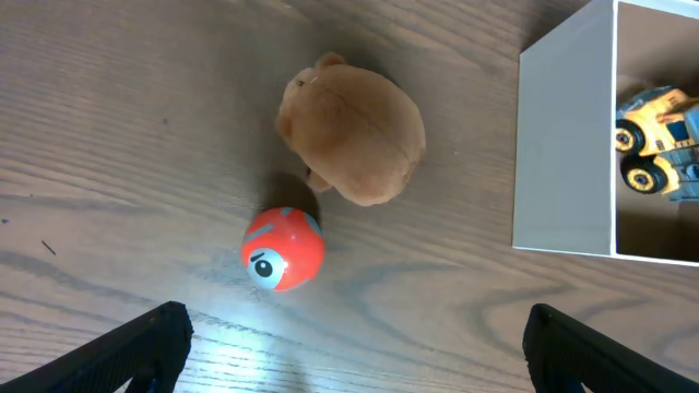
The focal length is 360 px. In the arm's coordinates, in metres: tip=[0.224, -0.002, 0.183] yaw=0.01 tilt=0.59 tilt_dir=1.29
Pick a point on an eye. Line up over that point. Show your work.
Eye: pixel (264, 268)
Going straight down, the gripper lands at: (309, 270)
Offset right in the picture ≈ -0.029 m
Offset up in the picture ≈ 0.002 m
Picture right, in the arm's axes = (cos(yaw), sin(yaw)) = (cos(0.01), sin(0.01)) = (1.000, 0.010)
Picture up, in the arm's axes = (-sin(yaw), cos(yaw)) = (-0.010, 1.000)
Move = offset right · picture right + offset up · picture up = -0.029 · (1.000, 0.010) + 0.002 · (-0.010, 1.000) = (-0.029, 0.002) m
Target = tip + move = (0.224, -0.002) + (-0.029, 0.002) = (0.195, 0.000) m
Distance to move = √((-0.029)² + 0.002²) = 0.029 m
Lined up to begin with (within 0.02 m)? 0.029 ≥ 0.02, so no
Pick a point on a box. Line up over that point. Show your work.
Box: pixel (563, 142)
Going straight down, the gripper lands at: (309, 270)
Offset right in the picture ≈ 0.191 m
Offset up in the picture ≈ 0.096 m
Picture right, in the arm's axes = (cos(yaw), sin(yaw)) = (cos(0.01), sin(0.01)) = (1.000, 0.010)
Picture up, in the arm's axes = (-sin(yaw), cos(yaw)) = (-0.010, 1.000)
Move = offset right · picture right + offset up · picture up = 0.191 · (1.000, 0.010) + 0.096 · (-0.010, 1.000) = (0.190, 0.098) m
Target = tip + move = (0.224, -0.002) + (0.190, 0.098) = (0.414, 0.096) m
Distance to move = √(0.190² + 0.098²) = 0.214 m
Lined up to begin with (within 0.02 m)? 0.214 ≥ 0.02, so no
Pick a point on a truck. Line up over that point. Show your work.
Truck: pixel (656, 142)
Going straight down, the gripper lands at: (309, 270)
Offset right in the picture ≈ 0.295 m
Offset up in the picture ≈ 0.105 m
Picture right, in the arm's axes = (cos(yaw), sin(yaw)) = (cos(0.01), sin(0.01)) = (1.000, 0.010)
Picture up, in the arm's axes = (-sin(yaw), cos(yaw)) = (-0.010, 1.000)
Move = offset right · picture right + offset up · picture up = 0.295 · (1.000, 0.010) + 0.105 · (-0.010, 1.000) = (0.294, 0.108) m
Target = tip + move = (0.224, -0.002) + (0.294, 0.108) = (0.518, 0.106) m
Distance to move = √(0.294² + 0.108²) = 0.313 m
Lined up to begin with (within 0.02 m)? 0.313 ≥ 0.02, so no
